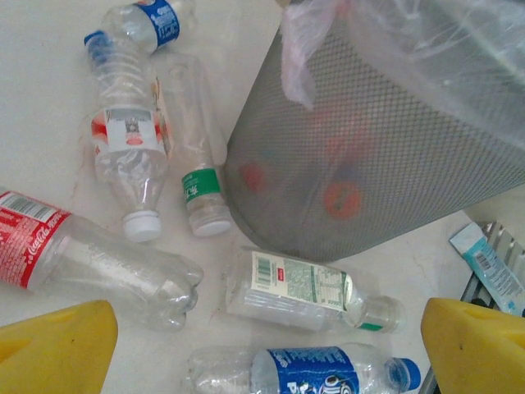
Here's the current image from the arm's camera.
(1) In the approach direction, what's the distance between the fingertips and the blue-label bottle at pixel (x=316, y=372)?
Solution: Approximately 10.7 centimeters
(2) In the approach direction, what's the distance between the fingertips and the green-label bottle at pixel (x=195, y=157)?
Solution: Approximately 24.2 centimeters
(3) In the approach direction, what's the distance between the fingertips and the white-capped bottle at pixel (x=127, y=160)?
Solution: Approximately 19.8 centimeters
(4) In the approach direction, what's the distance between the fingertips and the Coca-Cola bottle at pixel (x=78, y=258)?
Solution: Approximately 12.2 centimeters
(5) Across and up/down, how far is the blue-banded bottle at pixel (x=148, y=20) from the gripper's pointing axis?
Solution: 14.3 centimeters to the left and 9.7 centimeters up
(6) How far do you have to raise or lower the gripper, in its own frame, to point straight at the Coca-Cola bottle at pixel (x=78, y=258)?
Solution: 7.1 centimeters down
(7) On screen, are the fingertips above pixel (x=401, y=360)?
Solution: Yes
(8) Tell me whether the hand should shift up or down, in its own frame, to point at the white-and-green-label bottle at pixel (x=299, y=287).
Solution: Down
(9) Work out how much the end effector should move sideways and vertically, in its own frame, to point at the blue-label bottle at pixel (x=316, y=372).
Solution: 4.2 centimeters to the right and 17.3 centimeters down
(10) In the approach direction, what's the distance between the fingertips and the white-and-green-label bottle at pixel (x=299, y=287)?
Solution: Approximately 16.0 centimeters
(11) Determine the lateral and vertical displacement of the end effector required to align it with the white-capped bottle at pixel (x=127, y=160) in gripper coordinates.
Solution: 12.2 centimeters to the left and 2.2 centimeters down
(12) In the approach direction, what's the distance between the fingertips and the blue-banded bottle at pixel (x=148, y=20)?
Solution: Approximately 37.1 centimeters
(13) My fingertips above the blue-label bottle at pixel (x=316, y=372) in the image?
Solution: Yes
